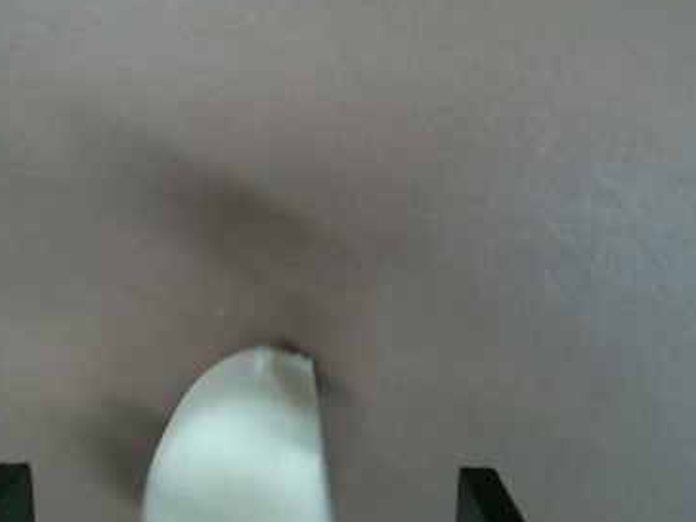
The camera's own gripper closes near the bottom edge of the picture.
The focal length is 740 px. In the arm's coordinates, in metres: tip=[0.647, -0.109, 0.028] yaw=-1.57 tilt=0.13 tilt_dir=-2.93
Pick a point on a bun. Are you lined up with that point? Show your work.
Bun: pixel (243, 501)
Going straight down, the gripper lands at: (244, 512)
Gap right in the image ≈ 0.000 m
Gap up in the image ≈ 0.003 m
Image right, in the arm's axes = (cos(yaw), sin(yaw)) = (cos(-1.57), sin(-1.57)) = (0.001, -1.000)
Image up, in the arm's axes = (-sin(yaw), cos(yaw)) = (1.000, 0.001)
Move = gap right · image right + gap up · image up = 0.000 · (0.001, -1.000) + 0.003 · (1.000, 0.001) = (0.003, 0.000) m
Target = tip + move = (0.647, -0.109) + (0.003, 0.000) = (0.650, -0.109) m
Length of the move = √(0.003² + 0.000²) = 0.003 m
Lined up (within 0.02 m)? 0.003 < 0.02, so yes
